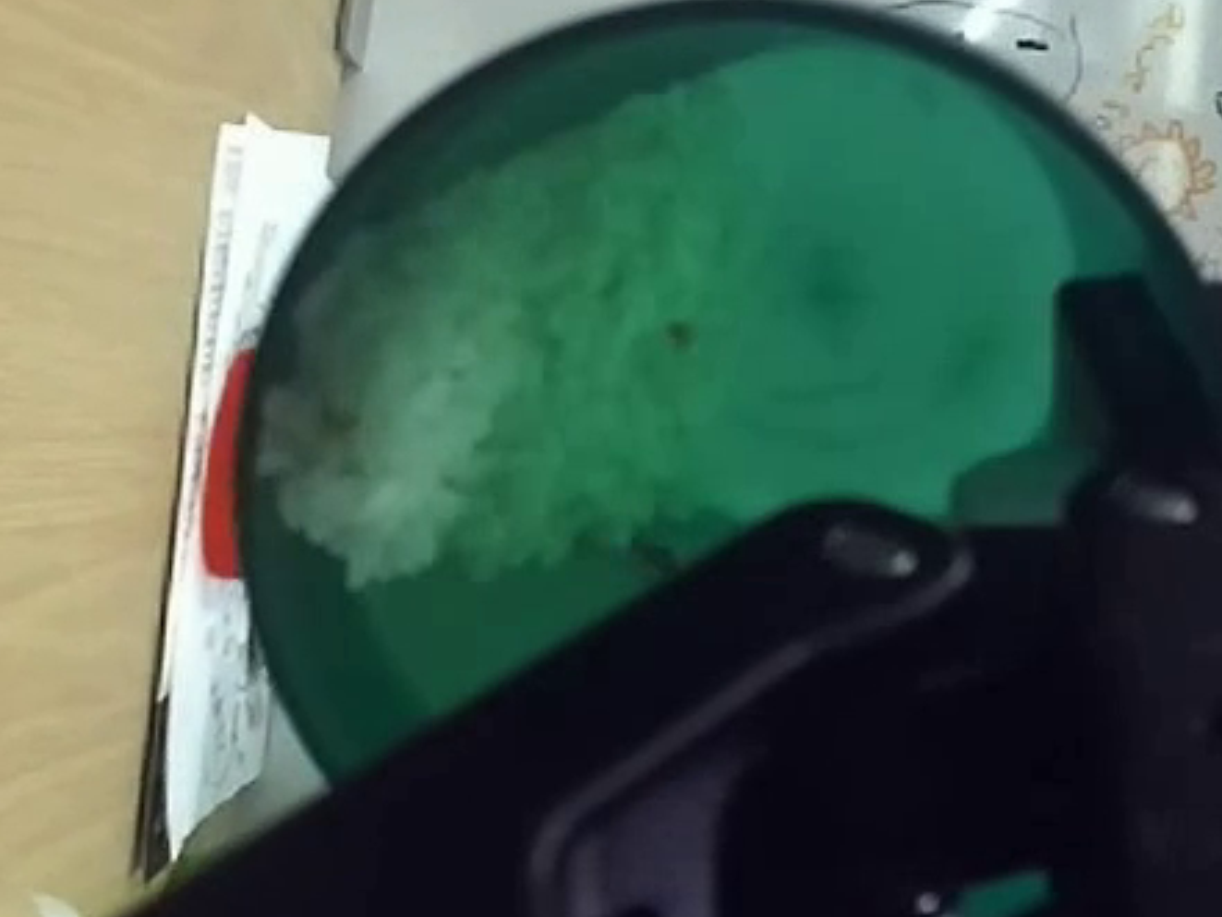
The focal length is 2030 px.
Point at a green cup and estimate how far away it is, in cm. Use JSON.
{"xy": [688, 261], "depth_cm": 17.0}
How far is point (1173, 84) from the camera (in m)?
1.145
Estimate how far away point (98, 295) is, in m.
0.611
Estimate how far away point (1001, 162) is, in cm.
17.0
